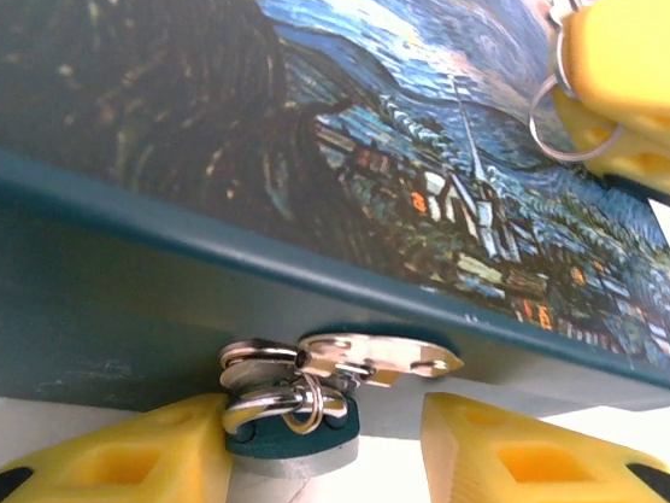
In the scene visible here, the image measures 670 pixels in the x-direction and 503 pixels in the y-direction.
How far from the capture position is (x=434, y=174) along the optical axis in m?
0.065

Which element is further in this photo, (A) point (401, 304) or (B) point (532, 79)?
(B) point (532, 79)

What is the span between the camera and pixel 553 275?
0.244ft

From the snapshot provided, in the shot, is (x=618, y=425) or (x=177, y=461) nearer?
(x=177, y=461)

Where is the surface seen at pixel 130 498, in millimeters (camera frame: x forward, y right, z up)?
(58, -25, -30)

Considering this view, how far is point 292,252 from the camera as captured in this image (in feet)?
0.152

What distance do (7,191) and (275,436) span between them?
0.191 ft

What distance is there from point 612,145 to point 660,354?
0.125ft

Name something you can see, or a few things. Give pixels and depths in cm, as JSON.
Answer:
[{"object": "padlock", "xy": [287, 404], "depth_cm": 7.3}]

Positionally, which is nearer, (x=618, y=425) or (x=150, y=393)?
(x=150, y=393)

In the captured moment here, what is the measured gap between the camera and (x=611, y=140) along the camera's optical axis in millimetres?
80

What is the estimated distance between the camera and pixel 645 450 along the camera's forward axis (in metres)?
0.221

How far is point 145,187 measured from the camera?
40mm

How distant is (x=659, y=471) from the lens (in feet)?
0.211

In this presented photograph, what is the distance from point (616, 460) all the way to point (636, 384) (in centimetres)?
1.8

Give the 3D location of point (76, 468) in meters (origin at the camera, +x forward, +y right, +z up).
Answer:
(0.064, -0.035, -0.030)

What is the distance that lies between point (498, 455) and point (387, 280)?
0.121ft

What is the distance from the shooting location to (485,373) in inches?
2.80
